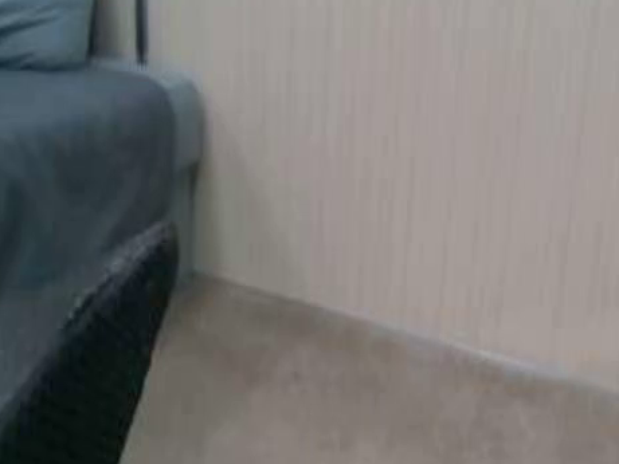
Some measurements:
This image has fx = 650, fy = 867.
Q: What's the range from the camera to point <504, 329>?
[1] 70.8 cm [2] 107.4 cm
A: 2
Q: How far off is point <418, 362> from whoever took this picture?
[1] 59.4 cm [2] 107.6 cm [3] 353.1 cm [4] 194.9 cm
A: 2
Q: Give me the range from the camera to point <477, 71>.
[1] 159.6 cm [2] 100.7 cm [3] 63.5 cm [4] 40.1 cm
A: 2
Q: Going by depth from the camera, is point <614, 368> the nearer one relative to point <317, 244>?
[1] No [2] Yes
A: 2
Q: Which of the two, point <210, 420> or point <262, 342>, is further from the camera?
[1] point <210, 420> [2] point <262, 342>
A: 2
Q: what is distance between point <262, 342> and point <210, 420>
[1] 6.5 cm [2] 11.1 cm [3] 18.8 cm [4] 31.9 cm
A: 3
